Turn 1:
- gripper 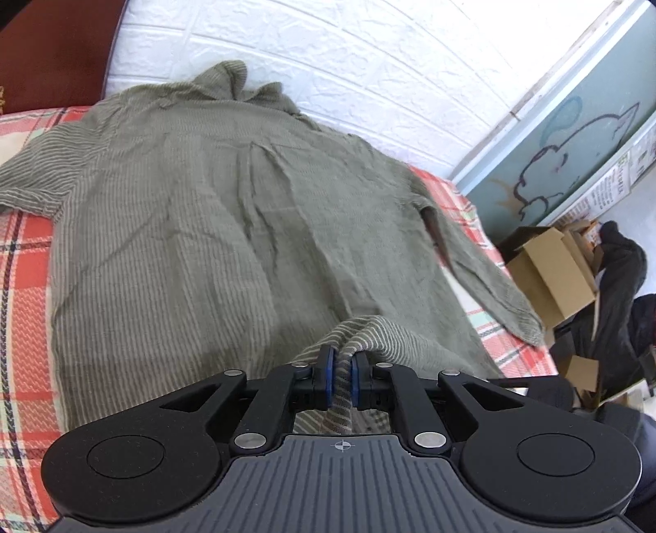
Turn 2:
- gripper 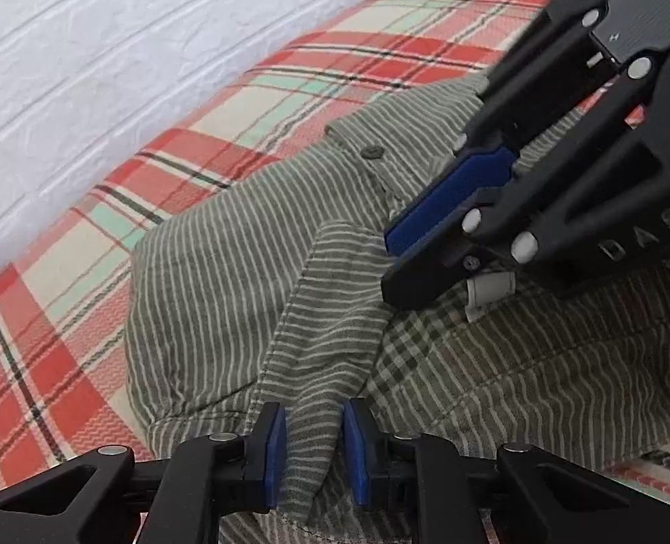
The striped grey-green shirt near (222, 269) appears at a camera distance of two hundred seventeen millimetres.
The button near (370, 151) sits two hundred thirty-seven millimetres from the camera.
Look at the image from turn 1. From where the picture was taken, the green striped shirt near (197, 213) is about two hundred thirty-two millimetres away.
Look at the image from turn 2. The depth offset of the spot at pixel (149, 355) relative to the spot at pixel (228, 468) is one hundred four millimetres.
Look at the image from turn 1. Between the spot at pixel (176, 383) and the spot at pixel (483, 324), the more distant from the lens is the spot at pixel (483, 324).
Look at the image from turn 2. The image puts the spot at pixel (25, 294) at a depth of three hundred sixty-six millimetres.
